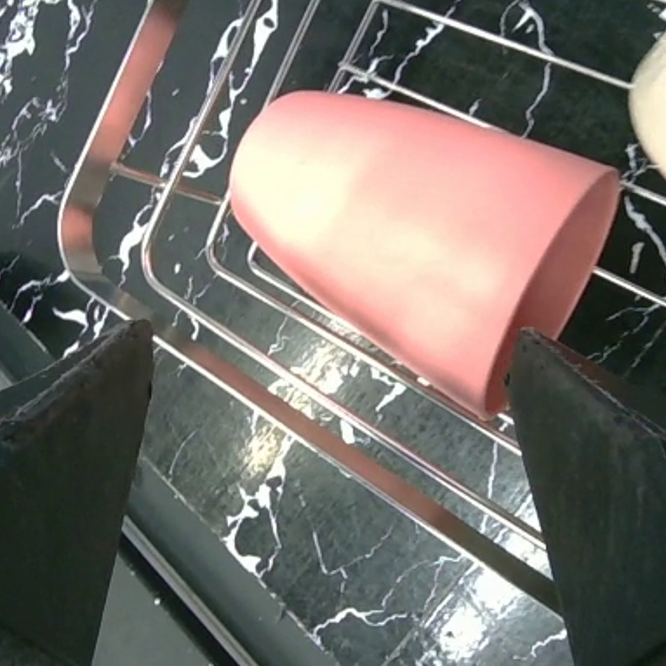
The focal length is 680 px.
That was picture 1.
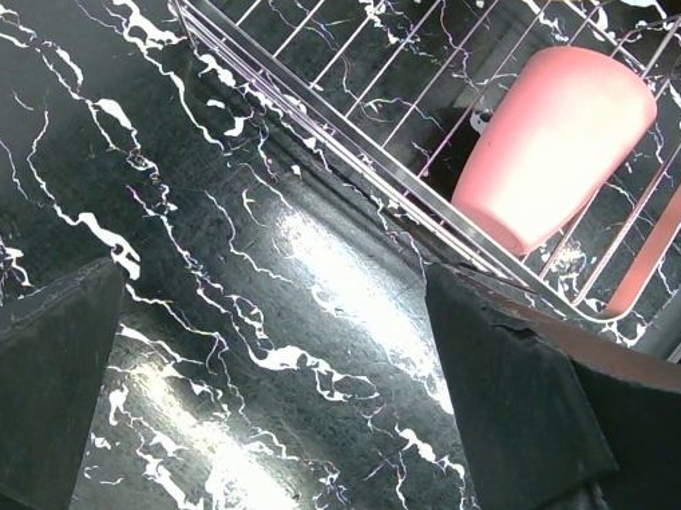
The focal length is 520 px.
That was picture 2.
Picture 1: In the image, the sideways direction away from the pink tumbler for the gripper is left.
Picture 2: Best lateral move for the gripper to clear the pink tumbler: left.
